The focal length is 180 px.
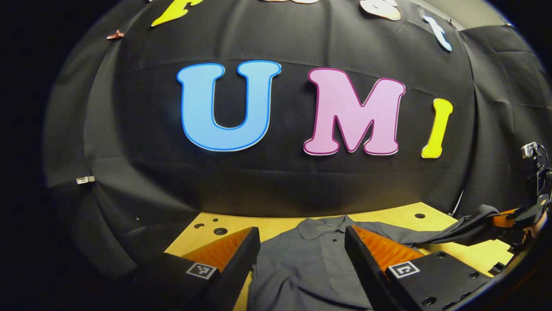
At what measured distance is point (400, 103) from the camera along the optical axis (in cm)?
48.2

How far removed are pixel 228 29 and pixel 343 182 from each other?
2.467 ft

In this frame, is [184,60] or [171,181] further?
[171,181]

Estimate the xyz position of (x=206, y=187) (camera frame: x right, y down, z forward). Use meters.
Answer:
(-0.266, 0.135, 0.620)

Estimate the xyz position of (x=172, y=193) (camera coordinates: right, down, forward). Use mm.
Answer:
(-429, 172, 610)

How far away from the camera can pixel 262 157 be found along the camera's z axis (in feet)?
1.881

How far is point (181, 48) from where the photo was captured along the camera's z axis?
43.7 cm

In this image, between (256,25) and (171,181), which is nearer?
(256,25)

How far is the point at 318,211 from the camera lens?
658mm

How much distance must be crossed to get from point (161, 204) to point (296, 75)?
2.478 feet

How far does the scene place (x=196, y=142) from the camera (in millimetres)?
532

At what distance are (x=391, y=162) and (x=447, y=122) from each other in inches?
15.40

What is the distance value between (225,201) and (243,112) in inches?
15.29

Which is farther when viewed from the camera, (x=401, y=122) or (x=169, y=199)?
(x=169, y=199)

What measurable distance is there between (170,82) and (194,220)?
0.598m

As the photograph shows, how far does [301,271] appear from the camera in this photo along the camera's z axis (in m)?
0.364

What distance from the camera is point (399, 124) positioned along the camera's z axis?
508mm

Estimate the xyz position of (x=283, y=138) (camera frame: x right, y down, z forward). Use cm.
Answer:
(2.3, -6.2, 54.7)

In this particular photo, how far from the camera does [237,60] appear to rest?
464mm

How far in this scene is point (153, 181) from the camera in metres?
0.578

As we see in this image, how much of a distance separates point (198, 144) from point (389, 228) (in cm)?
75.2
